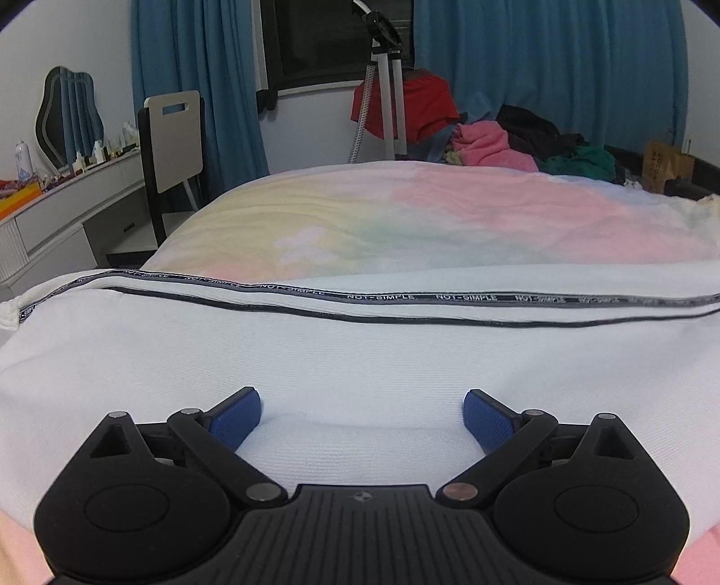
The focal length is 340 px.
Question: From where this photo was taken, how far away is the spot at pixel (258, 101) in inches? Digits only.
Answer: 54.9

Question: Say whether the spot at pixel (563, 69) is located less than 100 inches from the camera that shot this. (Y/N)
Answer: Y

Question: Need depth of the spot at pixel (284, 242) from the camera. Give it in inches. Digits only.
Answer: 13.4

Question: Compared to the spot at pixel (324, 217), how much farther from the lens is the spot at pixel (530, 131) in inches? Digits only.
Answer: 29.5

